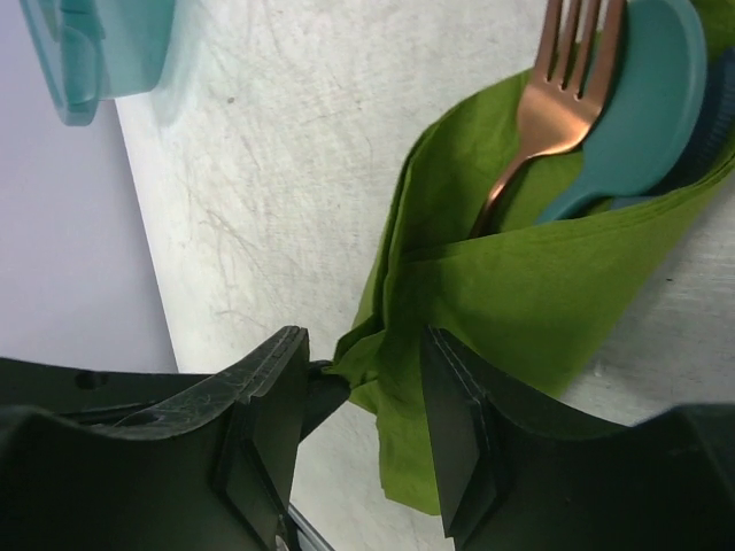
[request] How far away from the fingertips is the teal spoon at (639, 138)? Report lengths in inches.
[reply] Something like 3.7 in.
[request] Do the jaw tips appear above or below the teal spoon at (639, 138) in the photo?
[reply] In the photo, the jaw tips are below the teal spoon at (639, 138).
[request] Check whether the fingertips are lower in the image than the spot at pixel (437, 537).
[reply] No.
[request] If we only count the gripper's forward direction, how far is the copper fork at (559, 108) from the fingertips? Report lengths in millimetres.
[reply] Around 34 mm forward.
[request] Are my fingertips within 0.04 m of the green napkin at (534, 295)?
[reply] no
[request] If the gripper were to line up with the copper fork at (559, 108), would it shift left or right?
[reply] Right for the copper fork at (559, 108).
